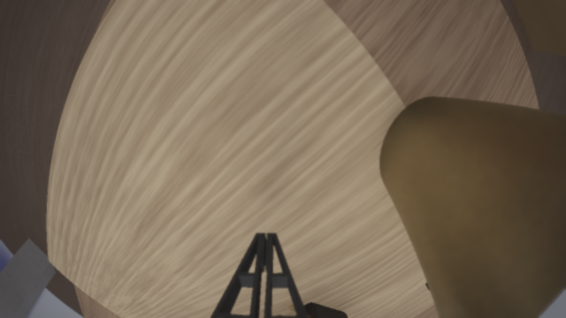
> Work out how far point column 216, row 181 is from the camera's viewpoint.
10.8 centimetres.
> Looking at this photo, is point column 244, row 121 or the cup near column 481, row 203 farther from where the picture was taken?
Point column 244, row 121.
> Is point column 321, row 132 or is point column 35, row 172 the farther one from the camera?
Point column 35, row 172.
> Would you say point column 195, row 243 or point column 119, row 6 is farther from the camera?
Point column 195, row 243.
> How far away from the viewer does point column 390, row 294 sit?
16.7 centimetres.
